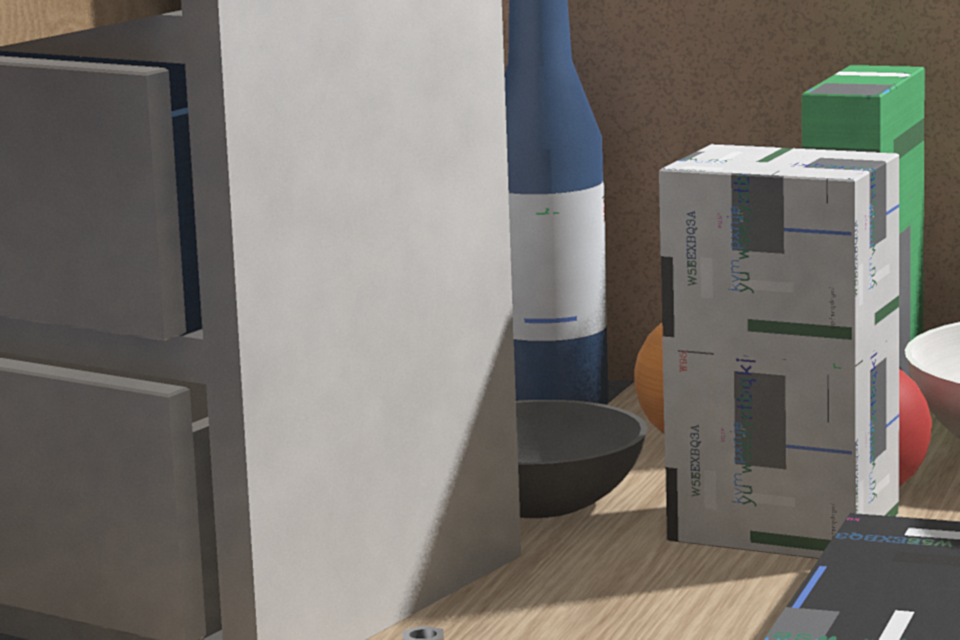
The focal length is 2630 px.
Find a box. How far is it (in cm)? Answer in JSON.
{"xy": [779, 344], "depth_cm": 109.7}
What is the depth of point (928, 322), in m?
1.360
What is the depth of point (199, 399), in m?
1.203
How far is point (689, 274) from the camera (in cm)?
110.7
